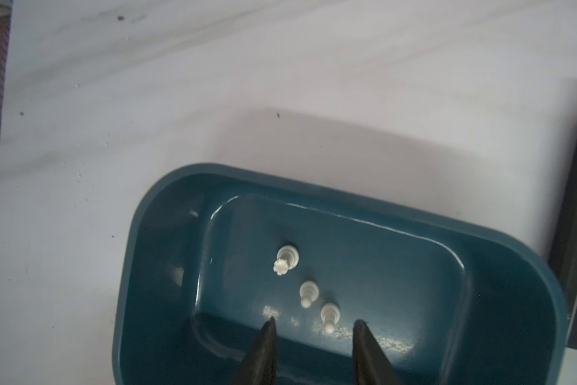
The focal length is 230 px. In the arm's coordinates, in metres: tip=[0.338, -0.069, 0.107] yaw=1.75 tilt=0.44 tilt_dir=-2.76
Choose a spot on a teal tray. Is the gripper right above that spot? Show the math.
Teal tray: pixel (159, 252)
Going straight down, the gripper lands at: (325, 263)
Offset right in the image ≈ -0.111 m
Offset up in the image ≈ 0.018 m
Image right, in the arm's axes = (cos(yaw), sin(yaw)) = (cos(1.75), sin(1.75)) = (-0.178, 0.984)
Image up, in the arm's axes = (-sin(yaw), cos(yaw)) = (-0.984, -0.178)
Move = offset right · image right + offset up · image up = -0.111 · (-0.178, 0.984) + 0.018 · (-0.984, -0.178) = (0.002, -0.112) m
Target = tip + move = (0.338, -0.069) + (0.002, -0.112) = (0.340, -0.181) m
Distance to move = √(0.002² + (-0.112)²) = 0.112 m
Lined up (within 0.02 m)? 0.112 ≥ 0.02, so no
